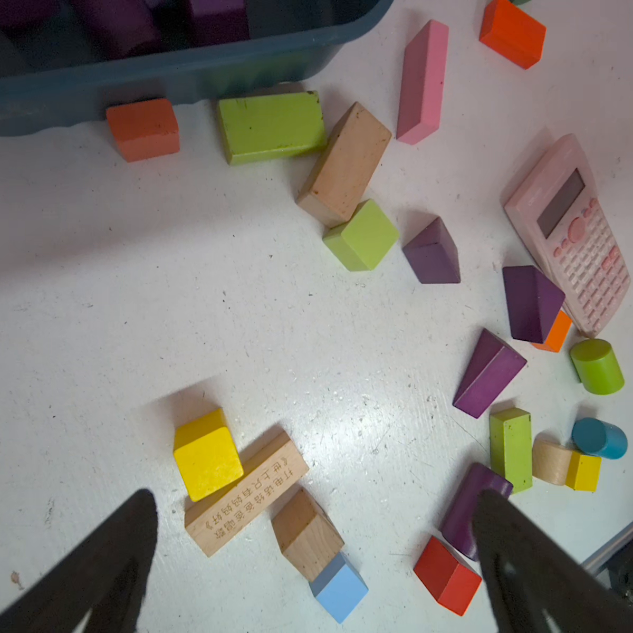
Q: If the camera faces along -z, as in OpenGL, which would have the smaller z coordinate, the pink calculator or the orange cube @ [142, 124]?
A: the pink calculator
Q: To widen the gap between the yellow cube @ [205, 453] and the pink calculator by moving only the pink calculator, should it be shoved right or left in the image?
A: right
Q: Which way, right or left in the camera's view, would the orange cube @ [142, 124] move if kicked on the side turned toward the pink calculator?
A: left
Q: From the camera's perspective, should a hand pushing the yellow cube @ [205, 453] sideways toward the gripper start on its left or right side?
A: left
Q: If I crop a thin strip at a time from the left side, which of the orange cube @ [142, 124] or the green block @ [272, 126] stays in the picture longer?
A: the green block
